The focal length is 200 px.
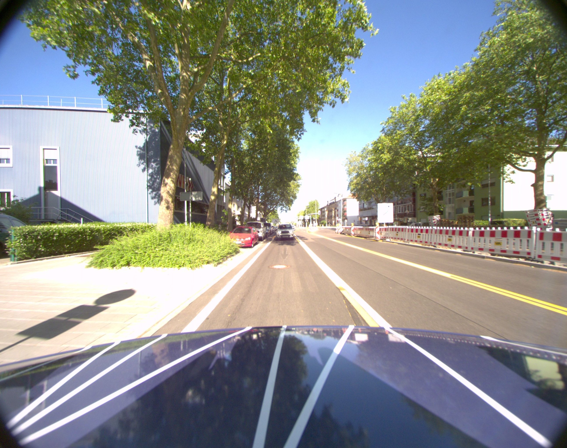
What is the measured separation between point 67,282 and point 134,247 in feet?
5.88

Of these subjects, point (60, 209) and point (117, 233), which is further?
point (60, 209)

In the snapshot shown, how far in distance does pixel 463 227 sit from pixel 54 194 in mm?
42911

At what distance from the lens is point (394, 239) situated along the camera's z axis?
14253mm

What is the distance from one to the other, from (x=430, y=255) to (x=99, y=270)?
43.3 feet

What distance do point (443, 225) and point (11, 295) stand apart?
3520 centimetres

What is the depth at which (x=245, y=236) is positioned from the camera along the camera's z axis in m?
13.5

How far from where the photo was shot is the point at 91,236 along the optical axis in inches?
370

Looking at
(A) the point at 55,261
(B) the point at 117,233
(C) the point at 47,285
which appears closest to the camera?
(C) the point at 47,285

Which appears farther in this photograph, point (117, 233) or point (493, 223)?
point (493, 223)

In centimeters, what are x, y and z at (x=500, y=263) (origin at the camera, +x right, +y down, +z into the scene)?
(755, 131, 696)

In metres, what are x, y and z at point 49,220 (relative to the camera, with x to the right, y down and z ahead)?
(-20.46, -0.50, 17.30)

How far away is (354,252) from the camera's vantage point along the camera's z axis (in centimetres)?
1083

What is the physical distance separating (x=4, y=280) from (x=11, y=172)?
2273 centimetres

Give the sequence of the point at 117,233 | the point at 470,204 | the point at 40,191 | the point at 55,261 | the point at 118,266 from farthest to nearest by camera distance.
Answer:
1. the point at 470,204
2. the point at 40,191
3. the point at 117,233
4. the point at 55,261
5. the point at 118,266

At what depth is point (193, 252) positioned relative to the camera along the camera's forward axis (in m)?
7.58

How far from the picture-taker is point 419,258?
8791mm

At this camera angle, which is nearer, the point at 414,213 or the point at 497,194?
the point at 497,194

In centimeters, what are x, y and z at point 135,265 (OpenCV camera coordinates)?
(-479, 126, 639)

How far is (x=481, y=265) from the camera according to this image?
7.17 m

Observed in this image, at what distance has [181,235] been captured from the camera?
8.28m

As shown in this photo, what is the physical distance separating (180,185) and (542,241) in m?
26.4

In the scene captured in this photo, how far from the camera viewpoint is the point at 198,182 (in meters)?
28.1
